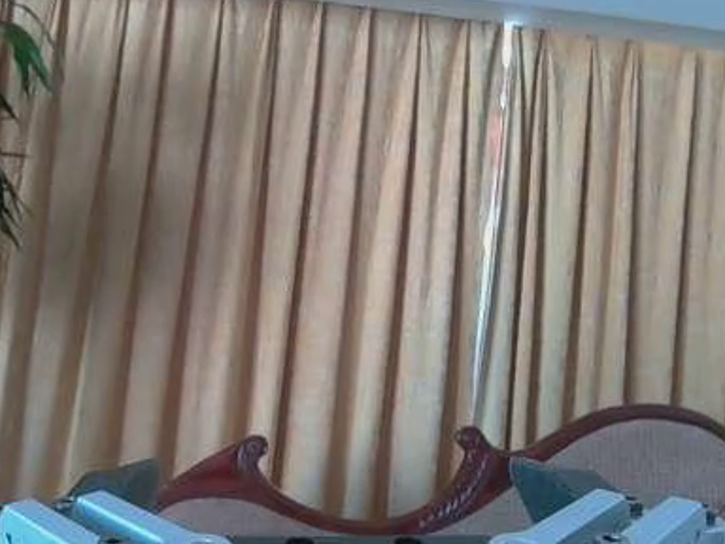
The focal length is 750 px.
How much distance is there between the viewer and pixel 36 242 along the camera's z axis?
2.39 meters

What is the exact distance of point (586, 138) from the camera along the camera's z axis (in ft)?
8.96

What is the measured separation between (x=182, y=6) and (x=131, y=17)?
0.18m

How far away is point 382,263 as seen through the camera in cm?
253.2

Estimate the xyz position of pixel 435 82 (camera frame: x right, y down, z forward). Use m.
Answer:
(0.247, -0.659, 2.648)

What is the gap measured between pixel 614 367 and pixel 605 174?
0.68m

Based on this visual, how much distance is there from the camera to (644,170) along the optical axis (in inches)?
108.27

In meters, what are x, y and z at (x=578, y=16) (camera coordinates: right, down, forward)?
(0.733, -0.874, 2.645)

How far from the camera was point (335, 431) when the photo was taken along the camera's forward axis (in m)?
2.44

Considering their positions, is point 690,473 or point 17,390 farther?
point 17,390

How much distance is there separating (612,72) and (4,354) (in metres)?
2.32

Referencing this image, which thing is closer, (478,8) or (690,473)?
(690,473)

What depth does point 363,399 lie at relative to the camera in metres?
2.47

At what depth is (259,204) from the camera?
251.5 centimetres

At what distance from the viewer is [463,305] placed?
2546 millimetres

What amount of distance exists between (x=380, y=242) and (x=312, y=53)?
70.0cm

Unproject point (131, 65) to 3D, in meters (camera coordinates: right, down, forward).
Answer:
(-0.792, -0.707, 2.509)

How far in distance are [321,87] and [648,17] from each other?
1.06 metres

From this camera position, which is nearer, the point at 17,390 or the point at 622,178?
the point at 17,390

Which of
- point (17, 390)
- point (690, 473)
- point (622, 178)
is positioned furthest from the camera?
point (622, 178)

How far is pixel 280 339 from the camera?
246.0cm

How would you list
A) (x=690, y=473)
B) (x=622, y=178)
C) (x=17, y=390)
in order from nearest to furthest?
(x=690, y=473) → (x=17, y=390) → (x=622, y=178)

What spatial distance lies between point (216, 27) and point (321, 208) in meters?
0.73
